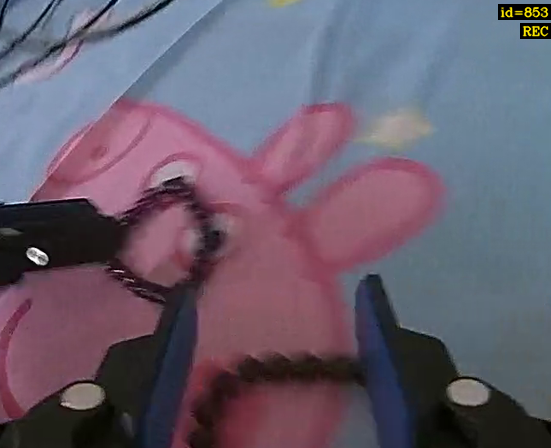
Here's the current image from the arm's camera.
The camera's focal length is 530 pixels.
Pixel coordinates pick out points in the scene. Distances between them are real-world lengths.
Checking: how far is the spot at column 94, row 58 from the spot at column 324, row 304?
0.292 metres.
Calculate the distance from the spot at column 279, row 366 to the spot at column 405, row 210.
0.070 metres.
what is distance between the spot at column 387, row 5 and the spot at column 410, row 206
0.146 metres.
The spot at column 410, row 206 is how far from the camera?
0.186 metres.
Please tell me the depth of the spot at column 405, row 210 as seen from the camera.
0.186 metres.
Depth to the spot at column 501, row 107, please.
0.198 metres.
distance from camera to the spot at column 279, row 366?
0.165 metres.
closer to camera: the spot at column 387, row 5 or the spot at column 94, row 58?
The spot at column 387, row 5.
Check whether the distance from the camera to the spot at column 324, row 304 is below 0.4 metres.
Yes.
